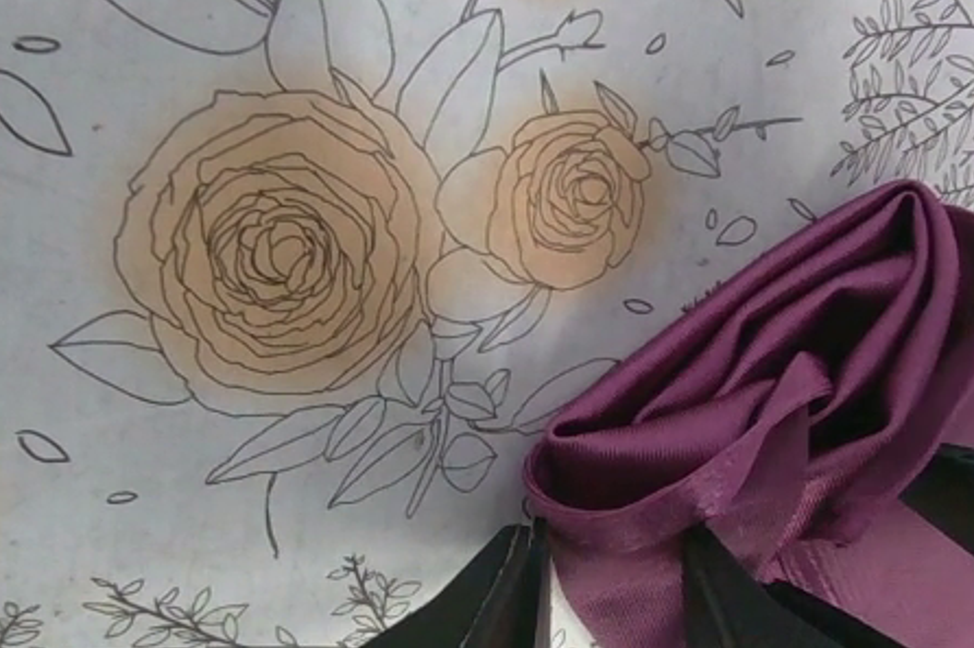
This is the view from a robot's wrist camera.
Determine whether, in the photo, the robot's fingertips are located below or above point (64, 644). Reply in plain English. The robot's fingertips appear above point (64, 644) in the photo.
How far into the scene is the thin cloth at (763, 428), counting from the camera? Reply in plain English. Estimated at 140 millimetres.
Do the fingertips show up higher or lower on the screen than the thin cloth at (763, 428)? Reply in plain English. In the frame, the fingertips appear lower than the thin cloth at (763, 428).
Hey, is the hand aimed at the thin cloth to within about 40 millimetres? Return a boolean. True
